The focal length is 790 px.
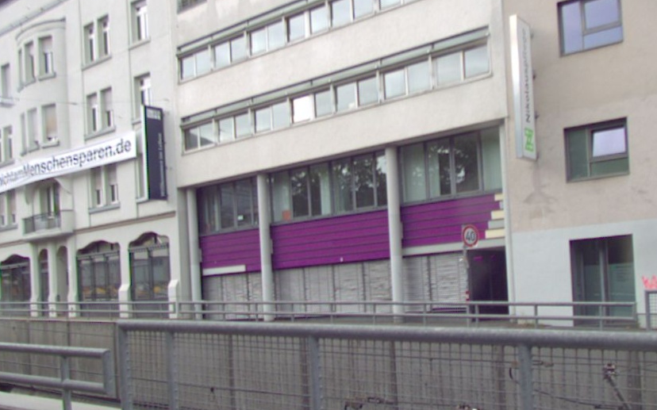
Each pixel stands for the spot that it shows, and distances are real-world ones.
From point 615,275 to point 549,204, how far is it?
2752 mm

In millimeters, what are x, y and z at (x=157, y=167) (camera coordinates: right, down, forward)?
(-7452, -1533, 34841)

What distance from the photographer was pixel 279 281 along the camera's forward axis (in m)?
31.8

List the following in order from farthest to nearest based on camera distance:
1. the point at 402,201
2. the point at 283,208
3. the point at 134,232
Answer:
the point at 134,232 → the point at 283,208 → the point at 402,201

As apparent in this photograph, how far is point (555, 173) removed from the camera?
23.6 meters

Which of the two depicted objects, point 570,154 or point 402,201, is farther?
point 402,201

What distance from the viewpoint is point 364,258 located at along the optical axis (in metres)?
28.9

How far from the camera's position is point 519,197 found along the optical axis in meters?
24.3

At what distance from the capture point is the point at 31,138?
41.7 meters

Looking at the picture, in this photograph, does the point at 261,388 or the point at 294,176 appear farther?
the point at 294,176

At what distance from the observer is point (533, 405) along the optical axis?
11.2 metres

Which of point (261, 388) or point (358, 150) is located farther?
point (358, 150)

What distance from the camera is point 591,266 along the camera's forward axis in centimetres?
2682

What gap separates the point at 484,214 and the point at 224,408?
13.1 meters

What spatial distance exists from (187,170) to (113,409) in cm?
1744

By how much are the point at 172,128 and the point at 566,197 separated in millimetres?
18382

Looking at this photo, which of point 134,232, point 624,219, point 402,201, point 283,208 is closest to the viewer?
point 624,219

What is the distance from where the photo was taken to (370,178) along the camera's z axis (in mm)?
32316

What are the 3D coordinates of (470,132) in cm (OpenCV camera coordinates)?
(463, -227, 2638)

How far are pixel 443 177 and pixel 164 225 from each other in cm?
1245

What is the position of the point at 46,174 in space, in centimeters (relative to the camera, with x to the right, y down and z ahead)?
(-1426, -143, 4027)

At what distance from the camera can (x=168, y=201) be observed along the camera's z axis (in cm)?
3509

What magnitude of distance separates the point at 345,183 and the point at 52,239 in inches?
707
